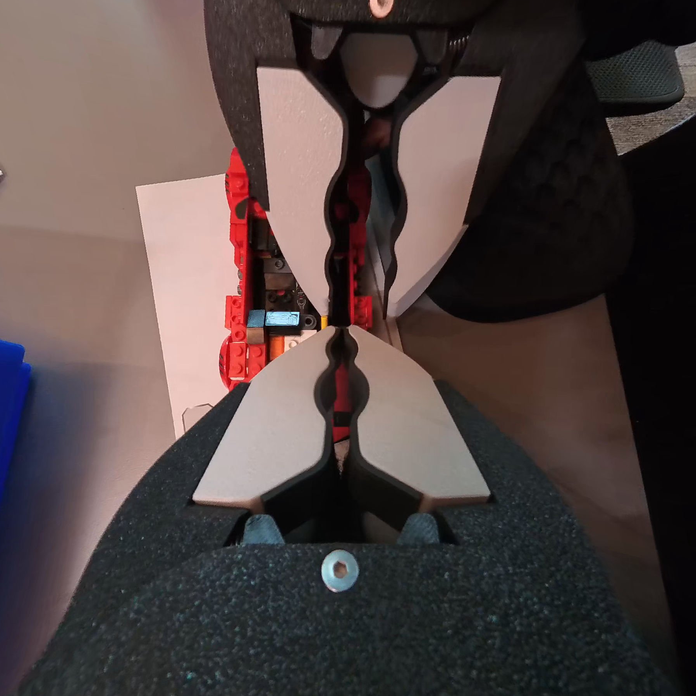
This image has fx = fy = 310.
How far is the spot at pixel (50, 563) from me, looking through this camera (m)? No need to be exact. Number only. 0.15
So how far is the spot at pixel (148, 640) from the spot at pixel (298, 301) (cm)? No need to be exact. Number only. 14
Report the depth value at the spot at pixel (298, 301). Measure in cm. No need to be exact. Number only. 16
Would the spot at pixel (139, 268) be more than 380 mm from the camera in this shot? No.
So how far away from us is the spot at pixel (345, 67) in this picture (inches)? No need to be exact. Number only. 4
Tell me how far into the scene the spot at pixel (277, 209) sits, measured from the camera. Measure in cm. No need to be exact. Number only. 11
